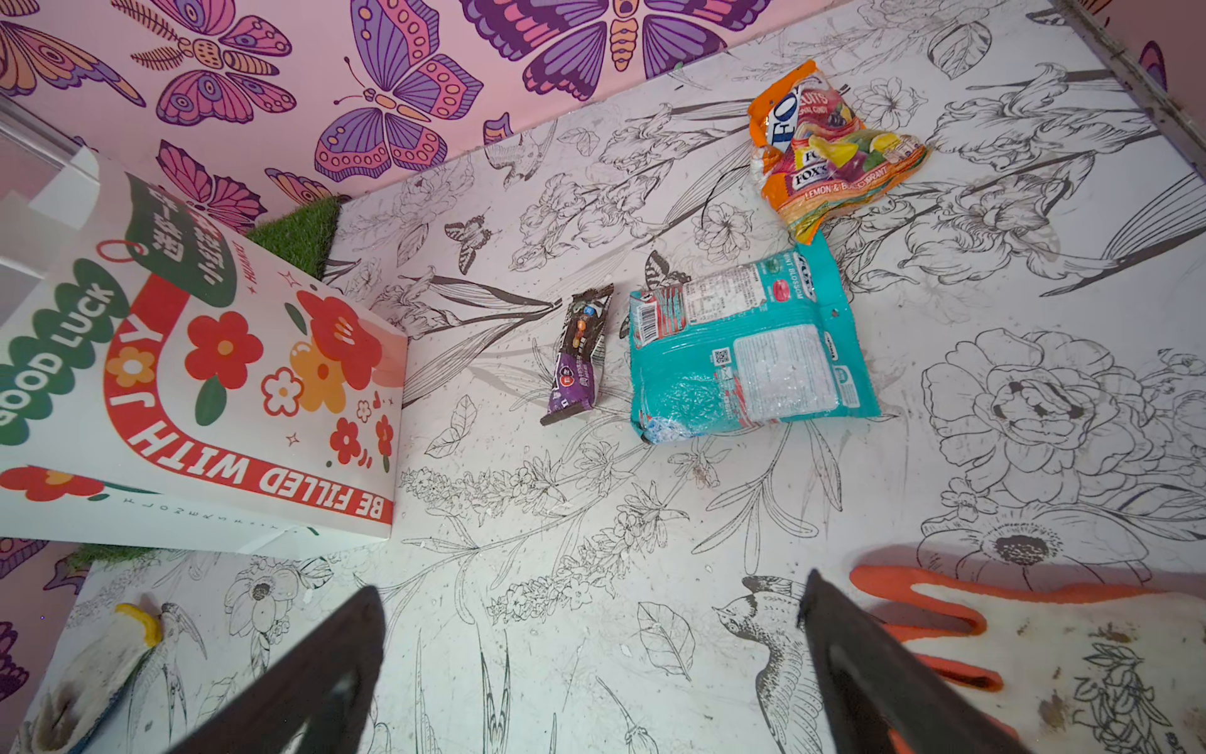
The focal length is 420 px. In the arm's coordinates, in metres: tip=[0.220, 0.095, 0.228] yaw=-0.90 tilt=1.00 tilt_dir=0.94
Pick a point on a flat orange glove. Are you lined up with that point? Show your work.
Flat orange glove: pixel (1045, 651)
Going straight down, the gripper lands at: (724, 612)
Error right in the picture: about 0.150 m
Error up in the picture: about -0.013 m
Picture right, in the arm's axes = (cos(yaw), sin(yaw)) = (cos(-0.90), sin(-0.90)) = (0.622, -0.783)
Picture up, in the arm's axes = (-sin(yaw), cos(yaw)) = (0.783, 0.622)
Move = error right * picture right + error up * picture up = 0.150 * (0.622, -0.783) + (-0.013) * (0.783, 0.622) = (0.083, -0.126) m
Goal = tip + move = (0.220, 0.095) + (0.083, -0.126) = (0.303, -0.031) m
Length of the move = sqrt(0.083^2 + (-0.126)^2) = 0.151 m
Lined up (within 0.02 m)? 0.151 >= 0.02, so no
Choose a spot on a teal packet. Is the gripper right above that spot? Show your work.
Teal packet: pixel (744, 351)
Going straight down, the gripper lands at: (724, 612)
Error right in the picture: about 0.039 m
Error up in the picture: about 0.157 m
Picture right, in the arm's axes = (cos(yaw), sin(yaw)) = (cos(-0.90), sin(-0.90)) = (0.622, -0.783)
Picture up, in the arm's axes = (-sin(yaw), cos(yaw)) = (0.783, 0.622)
Move = error right * picture right + error up * picture up = 0.039 * (0.622, -0.783) + 0.157 * (0.783, 0.622) = (0.147, 0.067) m
Goal = tip + move = (0.220, 0.095) + (0.147, 0.067) = (0.367, 0.162) m
Length of the move = sqrt(0.147^2 + 0.067^2) = 0.162 m
Lined up (within 0.02 m)? 0.162 >= 0.02, so no
